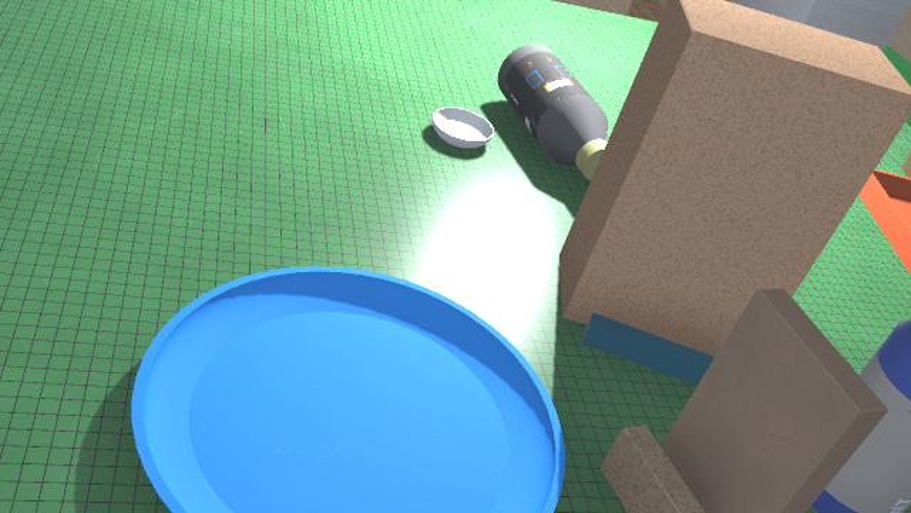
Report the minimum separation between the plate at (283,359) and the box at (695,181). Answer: 0.066 m
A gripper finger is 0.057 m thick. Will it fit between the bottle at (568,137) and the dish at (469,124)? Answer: no
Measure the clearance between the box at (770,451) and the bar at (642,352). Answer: 0.071 m
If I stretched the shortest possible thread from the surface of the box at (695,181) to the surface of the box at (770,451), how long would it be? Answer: 0.099 m
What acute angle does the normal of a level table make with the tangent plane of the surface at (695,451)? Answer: 0°
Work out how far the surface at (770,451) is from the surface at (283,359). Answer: 0.245 m
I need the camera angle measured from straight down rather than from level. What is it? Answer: 55°
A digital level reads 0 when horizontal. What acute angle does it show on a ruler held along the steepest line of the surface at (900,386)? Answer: 89°
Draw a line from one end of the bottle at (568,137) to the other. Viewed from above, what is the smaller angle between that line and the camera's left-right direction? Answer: 70°
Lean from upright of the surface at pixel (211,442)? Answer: 90°
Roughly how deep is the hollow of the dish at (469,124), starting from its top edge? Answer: 0.009 m
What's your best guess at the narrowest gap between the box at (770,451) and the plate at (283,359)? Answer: 0.057 m
